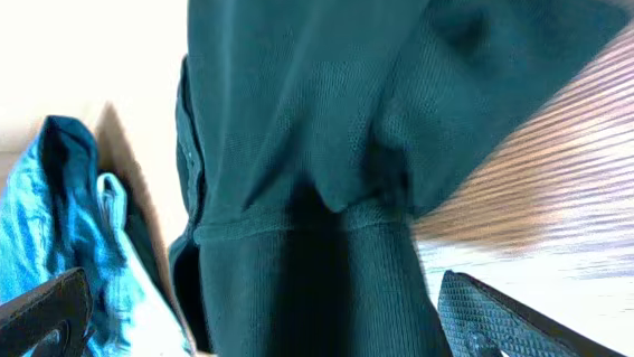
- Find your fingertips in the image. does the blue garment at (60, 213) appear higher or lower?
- Higher.
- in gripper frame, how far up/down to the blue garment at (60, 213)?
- 14.5 cm down.
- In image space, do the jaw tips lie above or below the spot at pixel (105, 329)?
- Above.
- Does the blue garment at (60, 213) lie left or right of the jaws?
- Left.
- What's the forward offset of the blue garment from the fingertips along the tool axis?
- Roughly 25.0 cm.
